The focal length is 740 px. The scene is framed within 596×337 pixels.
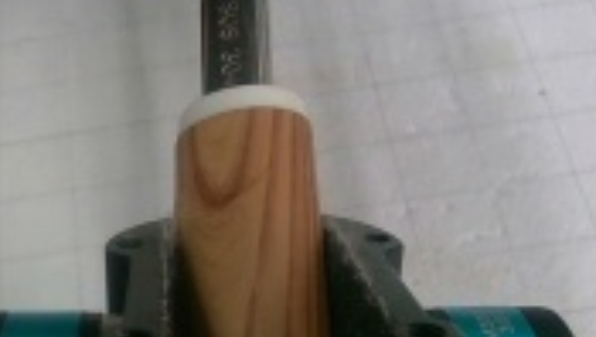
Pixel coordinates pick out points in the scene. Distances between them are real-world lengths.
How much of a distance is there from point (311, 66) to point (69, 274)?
99 mm

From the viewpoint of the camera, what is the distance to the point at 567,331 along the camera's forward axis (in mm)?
82

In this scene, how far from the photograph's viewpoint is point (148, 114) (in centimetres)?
23.1

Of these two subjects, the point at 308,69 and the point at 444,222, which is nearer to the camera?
the point at 444,222

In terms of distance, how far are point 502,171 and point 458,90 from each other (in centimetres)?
3.0

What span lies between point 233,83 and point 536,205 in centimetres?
14.7

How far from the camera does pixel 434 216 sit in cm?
21.6

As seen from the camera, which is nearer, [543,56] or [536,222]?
[536,222]

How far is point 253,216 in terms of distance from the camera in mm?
84

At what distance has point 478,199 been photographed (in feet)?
0.72

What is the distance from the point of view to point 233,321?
0.08 metres

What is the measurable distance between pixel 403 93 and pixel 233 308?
165 mm

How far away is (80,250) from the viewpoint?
208mm

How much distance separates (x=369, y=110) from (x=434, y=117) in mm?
19

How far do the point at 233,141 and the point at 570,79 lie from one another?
17.7cm

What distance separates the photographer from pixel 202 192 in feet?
0.28

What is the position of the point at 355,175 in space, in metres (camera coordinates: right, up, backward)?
(0.016, -0.002, -0.222)

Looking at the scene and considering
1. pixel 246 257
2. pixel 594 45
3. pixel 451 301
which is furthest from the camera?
pixel 594 45

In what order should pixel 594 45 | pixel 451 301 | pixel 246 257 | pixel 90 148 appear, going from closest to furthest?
pixel 246 257
pixel 451 301
pixel 90 148
pixel 594 45

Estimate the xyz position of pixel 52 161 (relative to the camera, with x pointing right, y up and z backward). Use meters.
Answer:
(-0.076, 0.002, -0.222)

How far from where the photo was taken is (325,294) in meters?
0.09

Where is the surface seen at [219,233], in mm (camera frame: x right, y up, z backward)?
(-9, -7, -83)
